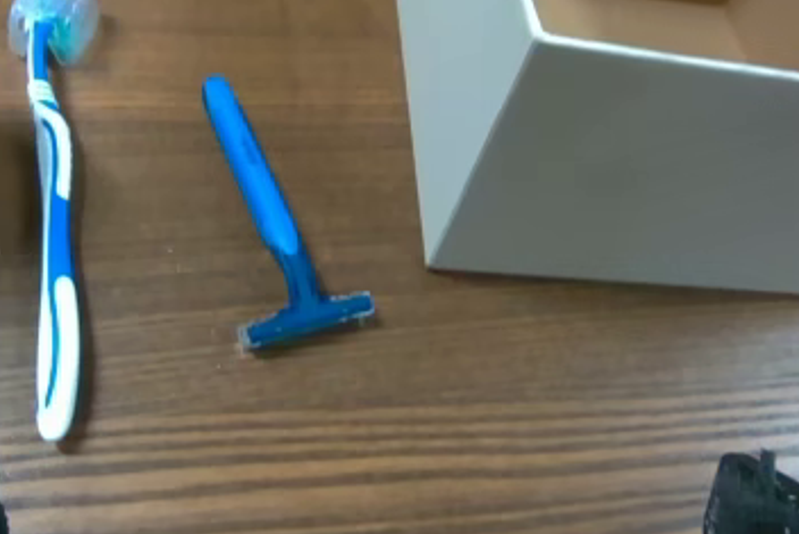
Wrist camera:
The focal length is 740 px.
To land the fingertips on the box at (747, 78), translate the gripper 10.6 cm to the right, 2.2 cm up and 12.6 cm forward.
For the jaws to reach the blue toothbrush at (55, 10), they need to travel 11.4 cm to the left, 2.5 cm up and 21.3 cm forward.
